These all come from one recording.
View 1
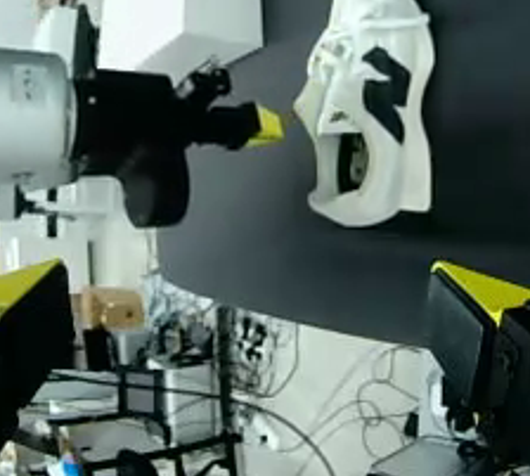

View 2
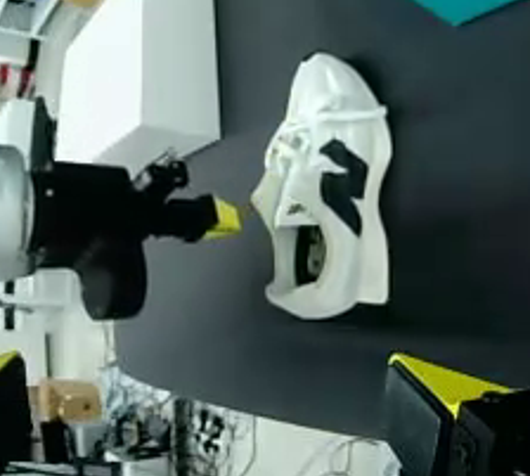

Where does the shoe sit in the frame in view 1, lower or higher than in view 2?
higher

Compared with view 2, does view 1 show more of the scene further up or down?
down

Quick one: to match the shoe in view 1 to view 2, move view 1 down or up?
down

